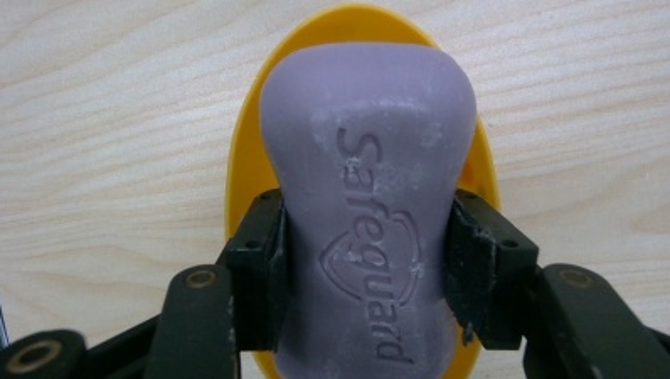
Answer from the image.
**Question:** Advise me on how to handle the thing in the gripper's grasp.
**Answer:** Grip it gently at its narrow middle and keep it dry so it doesn't slip.

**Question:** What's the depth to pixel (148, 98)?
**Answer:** 16.0 cm

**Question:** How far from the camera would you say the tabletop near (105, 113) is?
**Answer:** 16.1 cm

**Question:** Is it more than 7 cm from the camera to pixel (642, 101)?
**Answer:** Yes

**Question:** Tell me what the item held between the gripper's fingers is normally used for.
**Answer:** It is a bar of soap, normally used for washing hands and the body.

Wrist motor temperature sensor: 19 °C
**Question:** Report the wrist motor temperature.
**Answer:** 19 °C

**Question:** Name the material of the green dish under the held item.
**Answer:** The dish is yellow, not green; its material looks like plastic.

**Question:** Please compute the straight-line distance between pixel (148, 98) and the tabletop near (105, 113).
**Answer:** 2.1 cm

